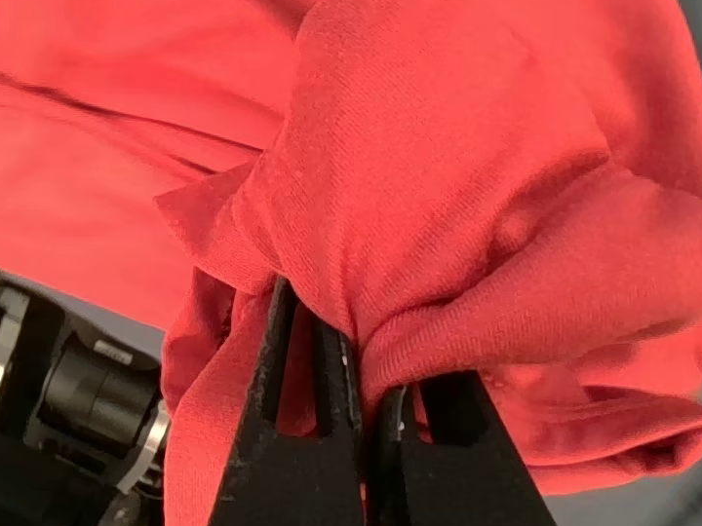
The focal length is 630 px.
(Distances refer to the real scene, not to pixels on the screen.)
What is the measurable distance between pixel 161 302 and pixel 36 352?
529 millimetres

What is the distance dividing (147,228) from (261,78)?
0.246 feet

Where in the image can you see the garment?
(448, 168)

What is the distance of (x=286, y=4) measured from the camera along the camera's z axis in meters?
0.213

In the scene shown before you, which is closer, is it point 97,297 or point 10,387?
point 97,297

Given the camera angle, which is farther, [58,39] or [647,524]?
[647,524]

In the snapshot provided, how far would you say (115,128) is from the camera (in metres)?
0.228

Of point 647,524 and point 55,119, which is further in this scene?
point 647,524

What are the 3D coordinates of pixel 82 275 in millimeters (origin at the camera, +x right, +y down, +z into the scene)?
(-113, 5, 254)

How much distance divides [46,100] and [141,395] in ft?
1.748

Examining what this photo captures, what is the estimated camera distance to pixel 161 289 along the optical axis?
0.254m

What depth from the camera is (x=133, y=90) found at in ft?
0.741

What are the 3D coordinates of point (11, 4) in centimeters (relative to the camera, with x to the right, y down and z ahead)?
(-12.2, -9.3, 21.5)

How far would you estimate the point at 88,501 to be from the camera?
0.453 metres

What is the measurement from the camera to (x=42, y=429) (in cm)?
72.1

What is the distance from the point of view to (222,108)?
22.5cm

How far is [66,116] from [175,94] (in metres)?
0.042

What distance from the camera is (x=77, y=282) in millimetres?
257
